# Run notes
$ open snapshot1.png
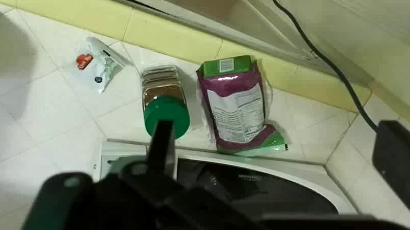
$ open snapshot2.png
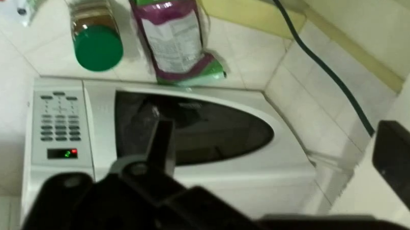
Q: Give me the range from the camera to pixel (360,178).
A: I'd estimate 504 mm.
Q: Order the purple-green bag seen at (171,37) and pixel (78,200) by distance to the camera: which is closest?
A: Pixel (78,200), by the look of it.
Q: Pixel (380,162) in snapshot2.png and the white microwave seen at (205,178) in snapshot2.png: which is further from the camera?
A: The white microwave seen at (205,178) in snapshot2.png is farther.
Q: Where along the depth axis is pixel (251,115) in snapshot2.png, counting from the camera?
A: Roughly 737 mm.
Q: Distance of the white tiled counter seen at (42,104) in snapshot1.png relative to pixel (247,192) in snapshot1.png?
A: They're about 396 mm apart.
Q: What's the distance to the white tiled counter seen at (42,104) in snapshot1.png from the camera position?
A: About 621 mm from the camera.
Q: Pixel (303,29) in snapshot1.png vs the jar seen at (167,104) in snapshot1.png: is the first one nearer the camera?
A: no
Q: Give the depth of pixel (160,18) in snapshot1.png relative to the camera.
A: Estimated at 587 mm.
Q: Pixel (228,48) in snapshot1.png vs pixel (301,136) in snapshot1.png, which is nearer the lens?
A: Pixel (228,48) in snapshot1.png, by the look of it.
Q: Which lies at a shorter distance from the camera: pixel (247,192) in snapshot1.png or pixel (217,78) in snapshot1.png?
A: Pixel (217,78) in snapshot1.png, it seems.
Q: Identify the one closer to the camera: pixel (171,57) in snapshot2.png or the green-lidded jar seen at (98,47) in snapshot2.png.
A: The green-lidded jar seen at (98,47) in snapshot2.png is in front.
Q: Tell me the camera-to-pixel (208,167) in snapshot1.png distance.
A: I'd estimate 687 mm.
